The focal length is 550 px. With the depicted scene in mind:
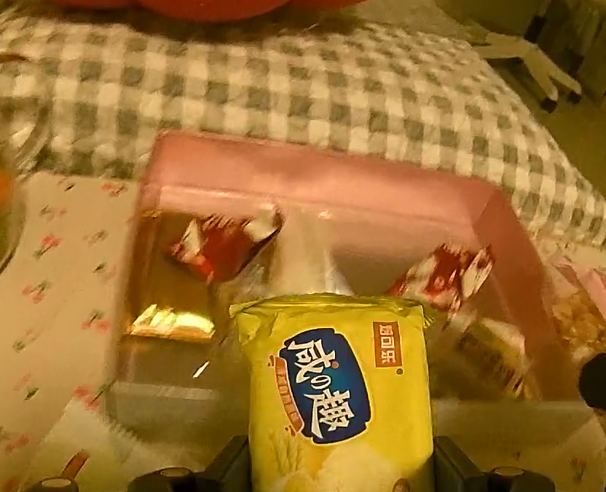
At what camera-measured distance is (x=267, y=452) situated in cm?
13.4

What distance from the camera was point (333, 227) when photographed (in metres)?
0.372

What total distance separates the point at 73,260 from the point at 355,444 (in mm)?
227

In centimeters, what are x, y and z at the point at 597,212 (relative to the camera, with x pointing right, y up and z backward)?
(28.0, 4.0, -46.5)

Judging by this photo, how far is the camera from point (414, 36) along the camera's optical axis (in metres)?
0.547

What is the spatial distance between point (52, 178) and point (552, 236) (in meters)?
0.408

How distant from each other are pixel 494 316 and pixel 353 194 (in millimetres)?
131

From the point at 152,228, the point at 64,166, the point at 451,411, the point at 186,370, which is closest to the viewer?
the point at 451,411

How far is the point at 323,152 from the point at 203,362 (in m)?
0.168

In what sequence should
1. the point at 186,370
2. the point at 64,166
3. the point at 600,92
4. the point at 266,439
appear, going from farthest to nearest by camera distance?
1. the point at 600,92
2. the point at 64,166
3. the point at 186,370
4. the point at 266,439

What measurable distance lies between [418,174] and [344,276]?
0.101 meters

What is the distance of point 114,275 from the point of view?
29.8 cm

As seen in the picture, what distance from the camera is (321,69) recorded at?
1.334 feet

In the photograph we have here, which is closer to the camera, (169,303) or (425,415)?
(425,415)

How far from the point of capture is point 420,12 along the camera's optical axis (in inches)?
24.72

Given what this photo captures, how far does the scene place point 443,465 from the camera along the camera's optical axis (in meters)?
0.122

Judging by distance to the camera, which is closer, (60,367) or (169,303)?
(60,367)

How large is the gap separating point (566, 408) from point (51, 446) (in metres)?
0.245

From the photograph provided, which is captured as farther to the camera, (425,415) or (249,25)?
(249,25)

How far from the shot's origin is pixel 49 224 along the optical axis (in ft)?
1.031

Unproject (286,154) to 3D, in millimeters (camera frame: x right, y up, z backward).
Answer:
(-11, 62, -362)

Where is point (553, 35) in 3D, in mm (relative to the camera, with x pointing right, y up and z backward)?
(1037, 938, -2019)

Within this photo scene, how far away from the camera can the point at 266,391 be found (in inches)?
5.62
